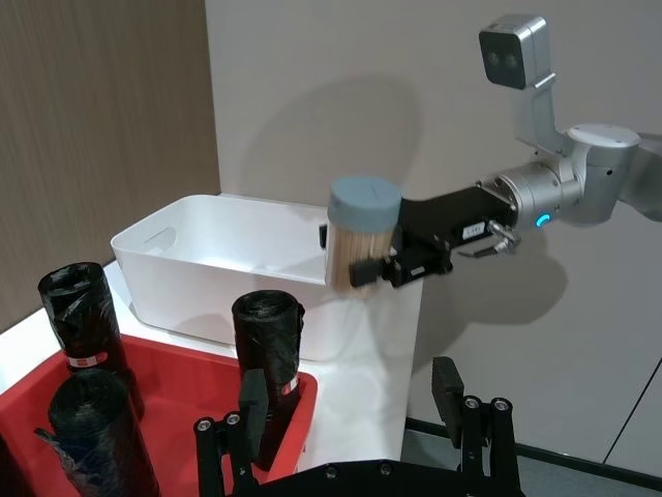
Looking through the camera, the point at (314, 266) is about 637 mm away.
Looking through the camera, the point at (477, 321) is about 973 mm away.
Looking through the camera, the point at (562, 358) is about 961 mm away.
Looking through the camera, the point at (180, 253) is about 614 mm away.
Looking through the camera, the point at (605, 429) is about 1008 mm away.
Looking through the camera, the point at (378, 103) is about 798 mm away.
